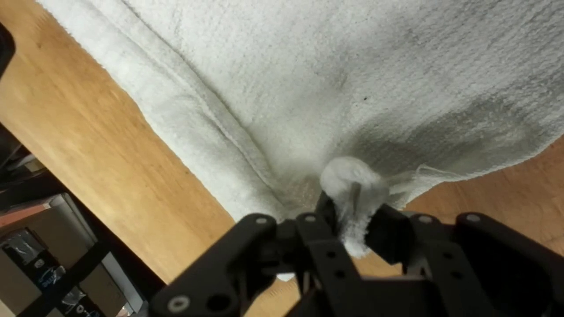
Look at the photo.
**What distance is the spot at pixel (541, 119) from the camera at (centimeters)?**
16.0

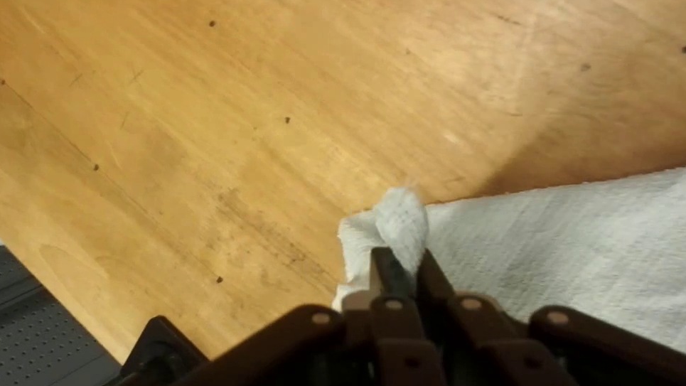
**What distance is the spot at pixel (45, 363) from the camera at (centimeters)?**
107.5

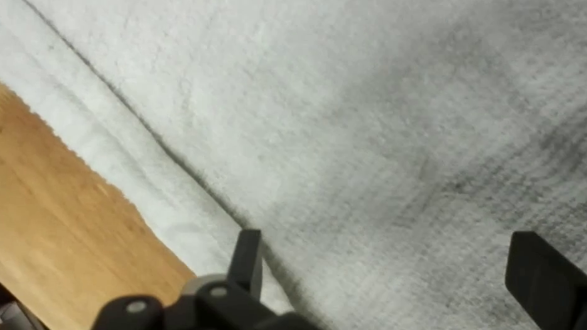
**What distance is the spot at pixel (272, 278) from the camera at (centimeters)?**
21.5

